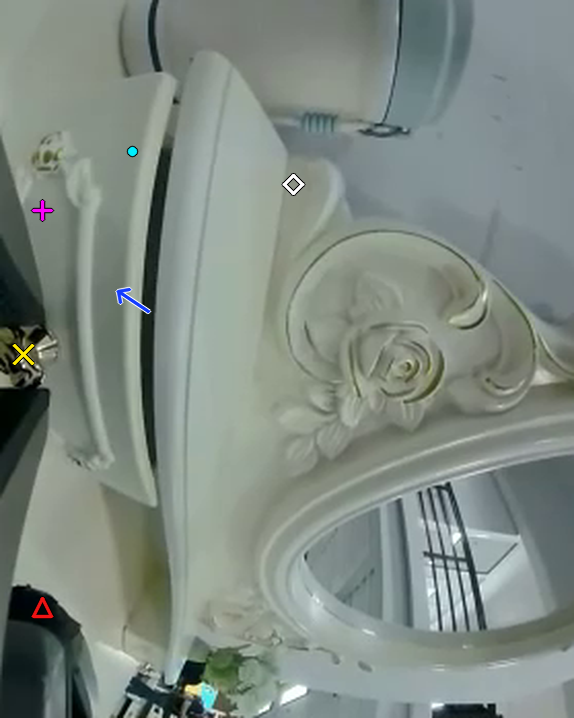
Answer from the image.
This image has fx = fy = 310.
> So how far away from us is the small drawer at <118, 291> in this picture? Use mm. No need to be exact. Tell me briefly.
Roughly 89 millimeters.
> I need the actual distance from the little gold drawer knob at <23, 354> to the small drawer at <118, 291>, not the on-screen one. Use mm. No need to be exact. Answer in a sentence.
It comes to 40 millimeters.
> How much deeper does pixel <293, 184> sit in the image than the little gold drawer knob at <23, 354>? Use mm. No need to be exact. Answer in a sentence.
It's 109 millimeters farther away.
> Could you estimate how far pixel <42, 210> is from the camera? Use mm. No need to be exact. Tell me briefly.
78 millimeters, roughly.
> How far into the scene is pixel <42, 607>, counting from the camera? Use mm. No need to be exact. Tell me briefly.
62 millimeters.
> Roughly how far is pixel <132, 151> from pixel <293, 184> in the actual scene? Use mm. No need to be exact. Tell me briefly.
133 millimeters
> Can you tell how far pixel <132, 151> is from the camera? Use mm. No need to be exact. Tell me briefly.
About 76 millimeters from the camera.
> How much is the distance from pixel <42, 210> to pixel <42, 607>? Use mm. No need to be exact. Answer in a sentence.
The distance is about 135 millimeters.
